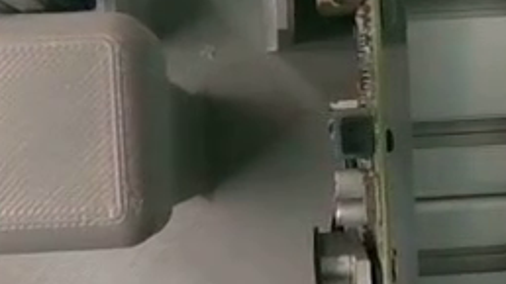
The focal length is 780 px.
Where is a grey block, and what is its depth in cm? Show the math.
Position in the image: (44, 112)
Endpoints: (39, 17), (50, 250)
Size in the image = √((50 - 39)² + (250 - 17)²) = 233 px
Actual size ≈ 2.8 cm
Distance = focal length × actual size / size in the image = 780 × 2.8 / 233 = 9.4 cm
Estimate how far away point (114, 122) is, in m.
0.092
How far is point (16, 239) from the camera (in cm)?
9.3
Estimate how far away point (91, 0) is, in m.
0.196
